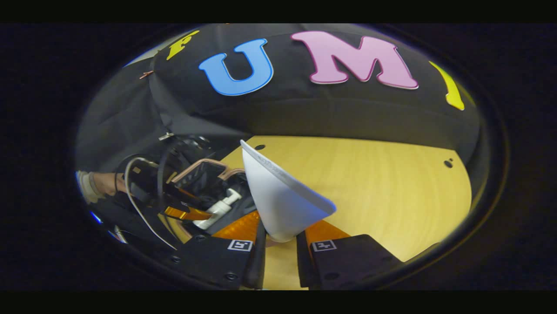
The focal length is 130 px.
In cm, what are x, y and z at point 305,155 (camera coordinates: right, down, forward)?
(10.2, -5.1, 50.1)

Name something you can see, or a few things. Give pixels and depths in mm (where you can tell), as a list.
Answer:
- soft tube [283, 198]
- suitcase [204, 168]
- pump bottle [216, 212]: 331 mm

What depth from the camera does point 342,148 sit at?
0.476 m

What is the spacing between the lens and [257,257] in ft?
0.216

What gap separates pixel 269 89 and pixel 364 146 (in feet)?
1.511

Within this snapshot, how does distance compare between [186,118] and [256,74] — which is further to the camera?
[186,118]

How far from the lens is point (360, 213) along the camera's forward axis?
0.862 ft

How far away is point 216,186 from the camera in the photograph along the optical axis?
39.0 cm

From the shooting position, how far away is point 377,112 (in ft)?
1.051

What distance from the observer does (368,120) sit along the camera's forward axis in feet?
1.225

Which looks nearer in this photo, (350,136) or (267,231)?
(267,231)

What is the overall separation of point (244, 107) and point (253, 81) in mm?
160

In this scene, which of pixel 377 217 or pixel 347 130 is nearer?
pixel 377 217

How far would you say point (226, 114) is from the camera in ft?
1.842

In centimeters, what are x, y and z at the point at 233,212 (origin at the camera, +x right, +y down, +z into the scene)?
(-13.7, 15.1, 35.7)

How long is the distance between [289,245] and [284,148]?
443 mm

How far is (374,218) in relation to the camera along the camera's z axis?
0.769 feet

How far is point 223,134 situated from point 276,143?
1.036ft
